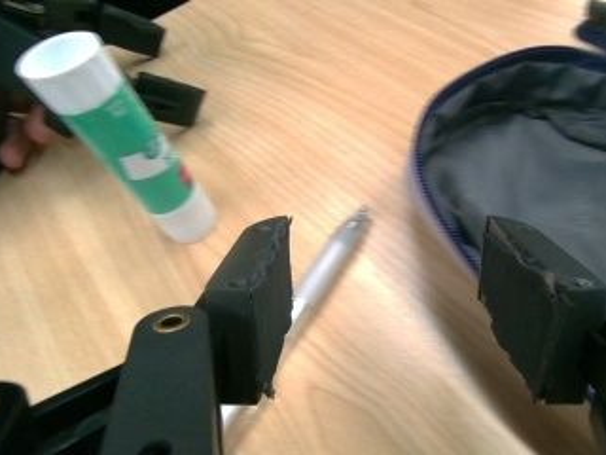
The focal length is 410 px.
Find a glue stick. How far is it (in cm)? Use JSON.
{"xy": [118, 133], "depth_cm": 14.5}
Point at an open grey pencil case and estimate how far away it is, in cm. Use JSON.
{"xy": [595, 179], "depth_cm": 17.8}
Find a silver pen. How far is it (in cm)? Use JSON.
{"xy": [326, 272], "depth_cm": 17.3}
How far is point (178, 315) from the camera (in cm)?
6.7
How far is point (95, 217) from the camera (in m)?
0.22
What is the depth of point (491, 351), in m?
0.15
